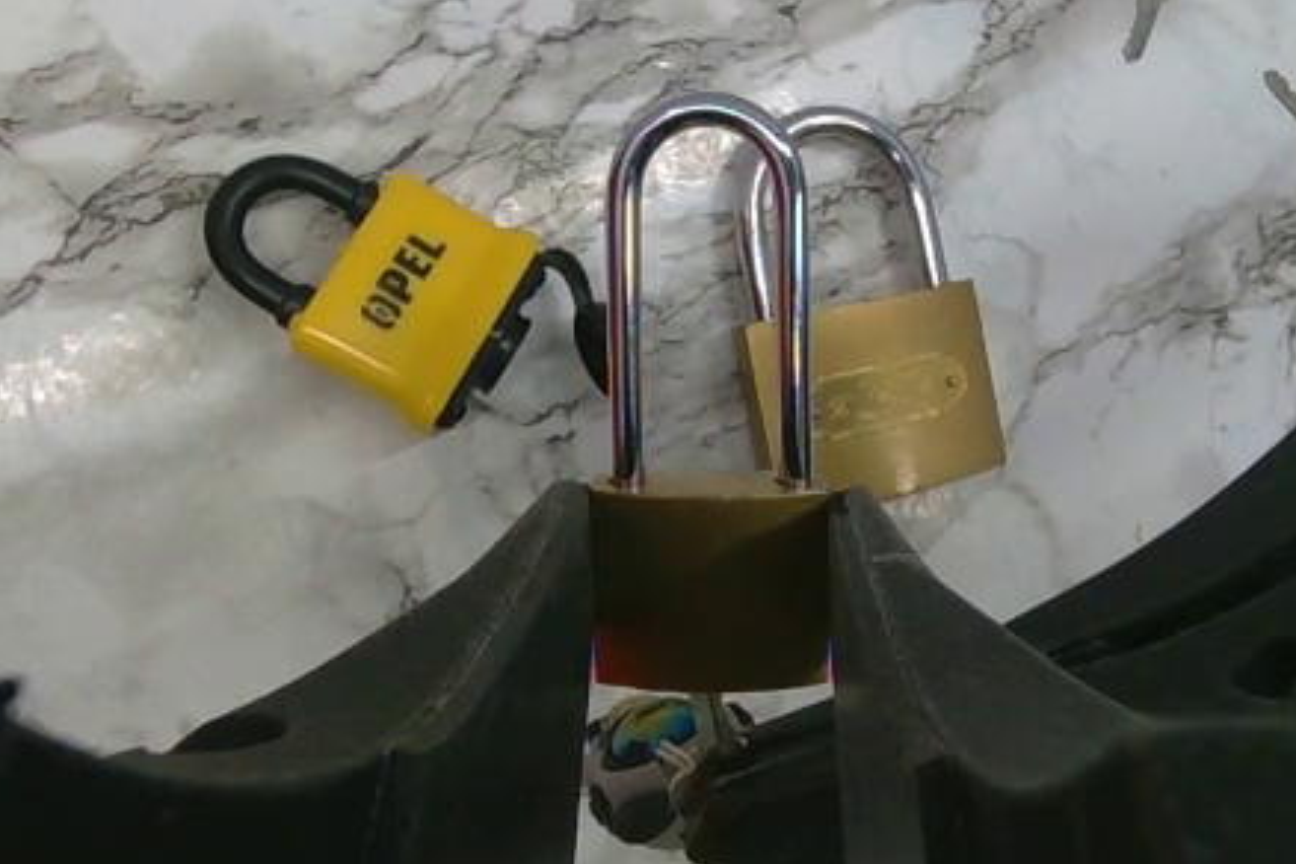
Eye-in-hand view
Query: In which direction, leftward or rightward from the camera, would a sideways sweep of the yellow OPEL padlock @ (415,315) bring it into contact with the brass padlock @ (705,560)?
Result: Rightward.
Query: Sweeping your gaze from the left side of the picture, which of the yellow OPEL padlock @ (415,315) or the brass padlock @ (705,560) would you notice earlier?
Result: The yellow OPEL padlock.
